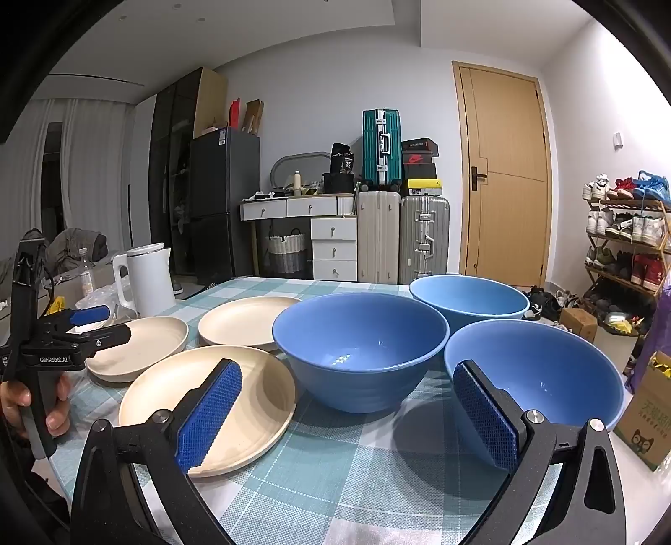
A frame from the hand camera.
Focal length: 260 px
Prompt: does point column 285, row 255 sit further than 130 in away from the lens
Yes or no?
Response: no

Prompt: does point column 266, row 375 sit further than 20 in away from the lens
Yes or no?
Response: no

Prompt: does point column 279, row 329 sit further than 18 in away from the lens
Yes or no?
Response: no

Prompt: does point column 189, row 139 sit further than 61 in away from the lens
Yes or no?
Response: yes

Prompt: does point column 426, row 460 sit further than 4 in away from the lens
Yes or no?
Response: yes

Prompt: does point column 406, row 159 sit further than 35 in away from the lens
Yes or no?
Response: yes

